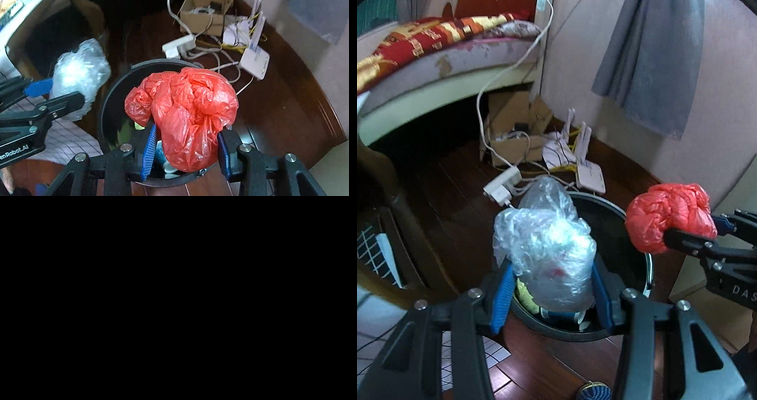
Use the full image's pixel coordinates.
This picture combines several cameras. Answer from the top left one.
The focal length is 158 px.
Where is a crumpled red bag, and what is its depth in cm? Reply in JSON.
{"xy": [188, 113], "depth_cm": 9.1}
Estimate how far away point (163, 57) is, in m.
0.655
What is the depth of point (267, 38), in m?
0.658
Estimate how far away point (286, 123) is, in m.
0.450
